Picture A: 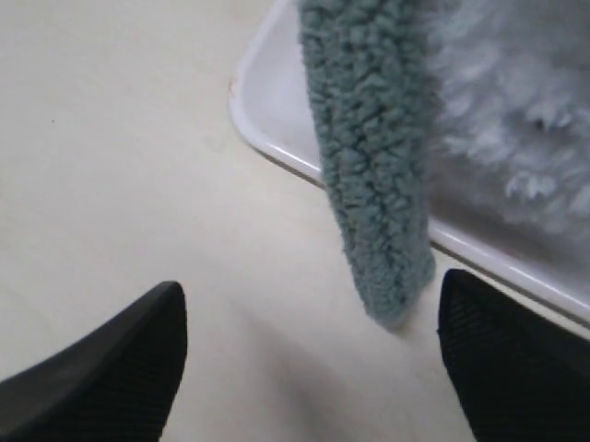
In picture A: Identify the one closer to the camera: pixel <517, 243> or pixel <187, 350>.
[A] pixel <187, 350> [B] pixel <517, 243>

A

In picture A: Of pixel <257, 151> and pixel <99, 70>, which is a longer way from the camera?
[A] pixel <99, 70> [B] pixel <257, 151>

A

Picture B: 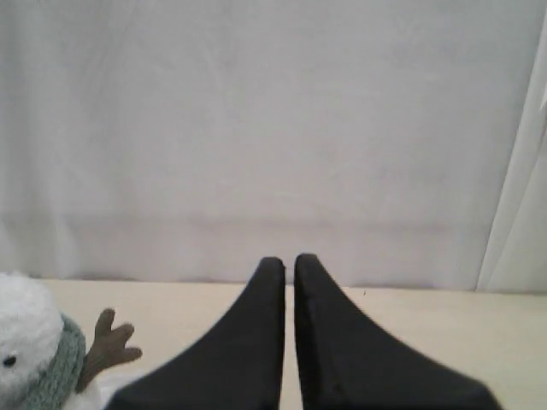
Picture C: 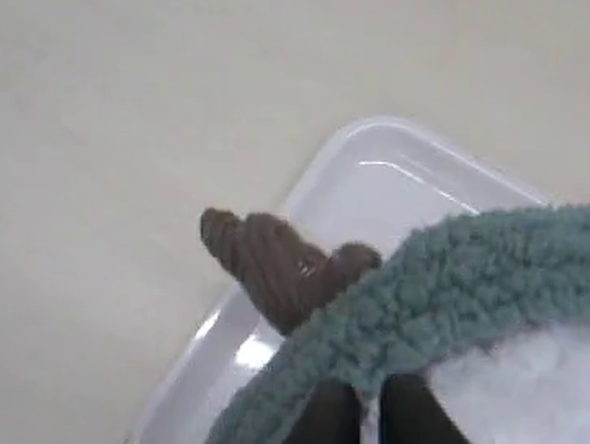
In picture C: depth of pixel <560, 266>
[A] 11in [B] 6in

B

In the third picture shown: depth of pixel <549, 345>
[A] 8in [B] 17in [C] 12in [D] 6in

D

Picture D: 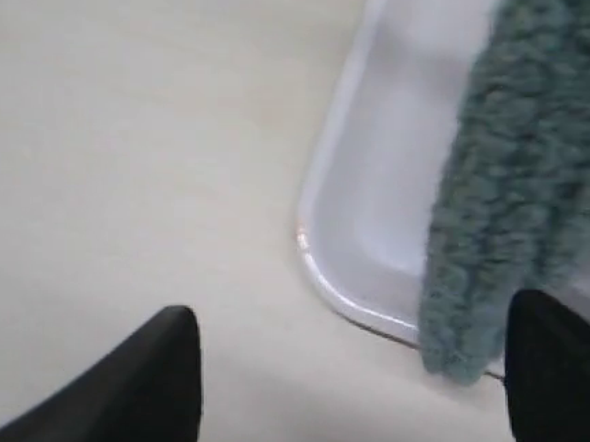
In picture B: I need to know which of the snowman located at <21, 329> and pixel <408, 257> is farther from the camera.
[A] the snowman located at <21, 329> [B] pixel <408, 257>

B

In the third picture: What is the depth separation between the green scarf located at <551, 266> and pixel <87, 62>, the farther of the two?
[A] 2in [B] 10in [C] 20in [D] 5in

B

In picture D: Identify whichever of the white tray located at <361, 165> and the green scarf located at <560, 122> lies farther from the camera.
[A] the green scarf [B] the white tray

B

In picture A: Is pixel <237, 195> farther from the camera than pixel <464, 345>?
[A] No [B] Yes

B

